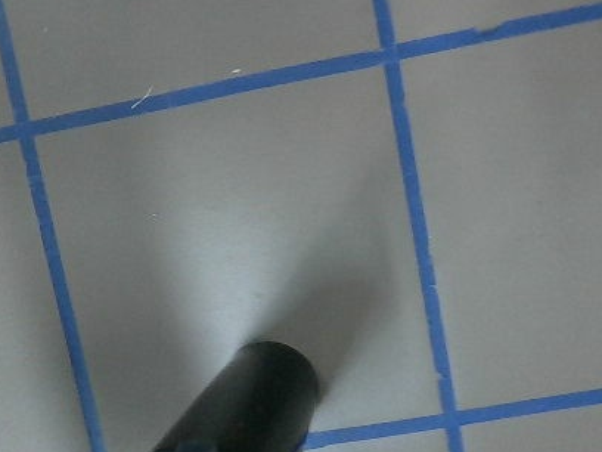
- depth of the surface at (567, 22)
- Depth: 0.393 m.
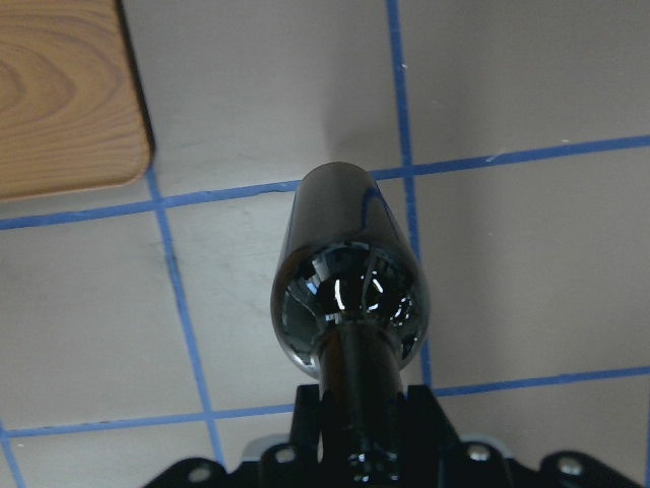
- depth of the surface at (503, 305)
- Depth: 0.476 m.
